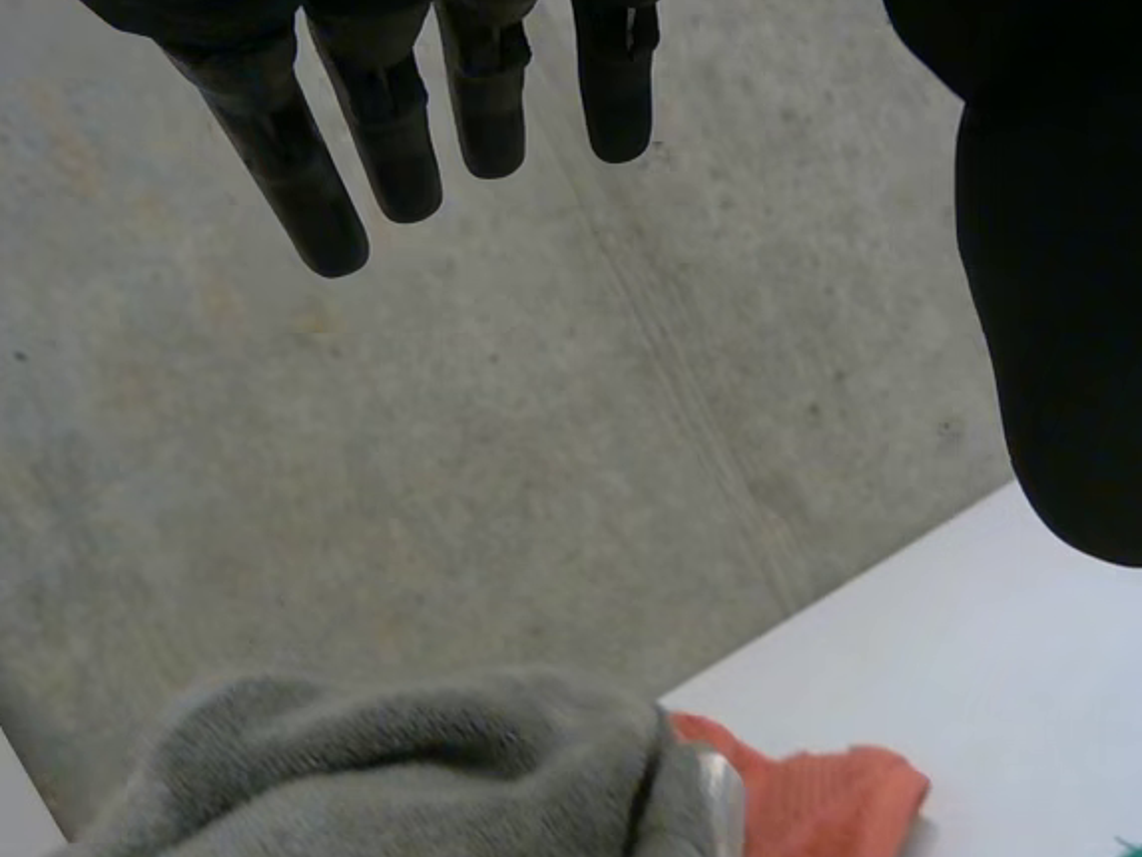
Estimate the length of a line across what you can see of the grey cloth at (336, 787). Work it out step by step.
True span ≈ 19.7 cm
Edges: (126, 787), (700, 787)
Span in pixels = 700 − 126 = 574 px
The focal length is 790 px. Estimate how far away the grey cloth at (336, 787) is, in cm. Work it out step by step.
Distance = focal length × true span ÷ span in pixels = 790 × 19.7 ÷ 574 = 27.1 cm
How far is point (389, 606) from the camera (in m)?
0.622
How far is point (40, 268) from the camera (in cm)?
57.6
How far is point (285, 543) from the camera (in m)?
0.606
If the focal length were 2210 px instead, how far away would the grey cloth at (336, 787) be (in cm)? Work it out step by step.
Distance = focal length × true span ÷ span in pixels = 2210 × 19.7 ÷ 574 = 75.8 cm
